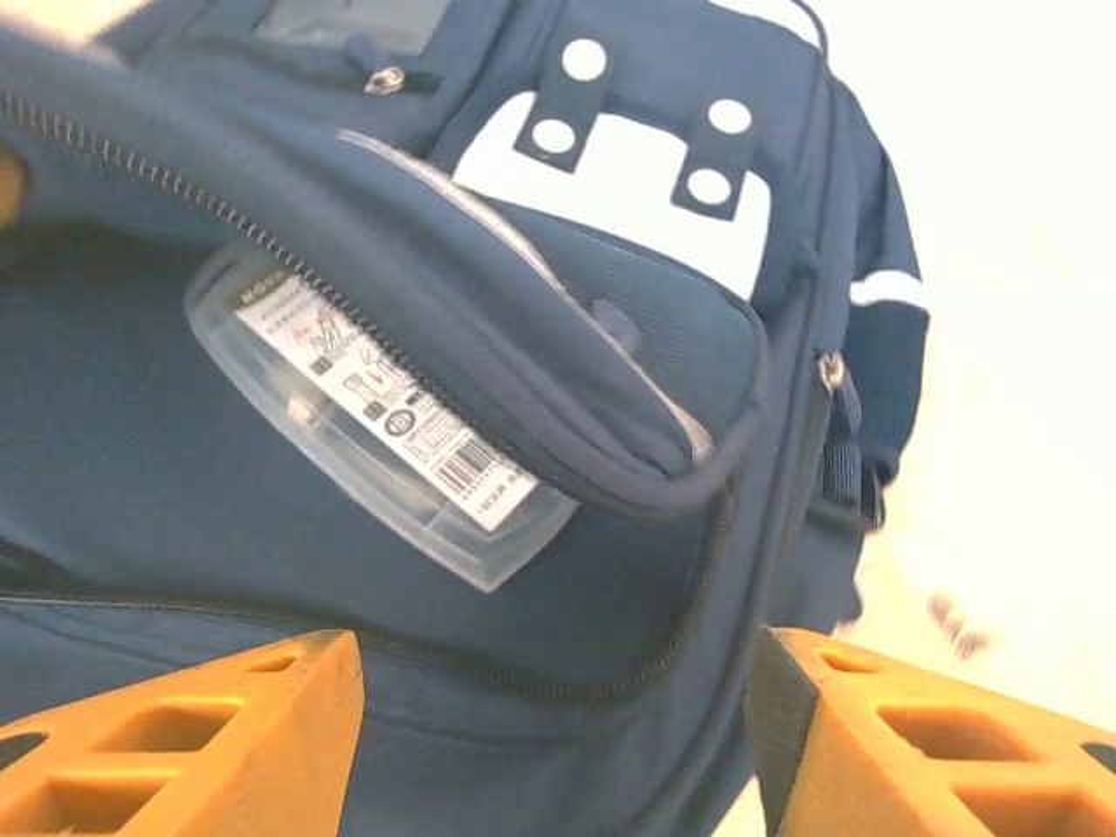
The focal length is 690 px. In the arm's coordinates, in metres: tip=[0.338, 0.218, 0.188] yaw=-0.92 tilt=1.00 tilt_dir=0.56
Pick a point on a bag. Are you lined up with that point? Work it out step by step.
Bag: at (590, 225)
Spot straight below the gripper: (509, 729)
Gap right in the picture ≈ 0.020 m
Gap up in the picture ≈ 0.156 m
Picture right, in the arm's axes = (cos(yaw), sin(yaw)) = (cos(-0.92), sin(-0.92)) = (0.606, -0.796)
Picture up, in the arm's axes = (-sin(yaw), cos(yaw)) = (0.796, 0.606)
Move = gap right × picture right + gap up × picture up = 0.020 × (0.606, -0.796) + 0.156 × (0.796, 0.606) = (0.136, 0.079) m
Target = tip + move = (0.338, 0.218) + (0.136, 0.079) = (0.474, 0.297) m
Distance to move = √(0.136² + 0.079²) = 0.157 m
Lined up (within 0.02 m)? 0.157 ≥ 0.02, so no
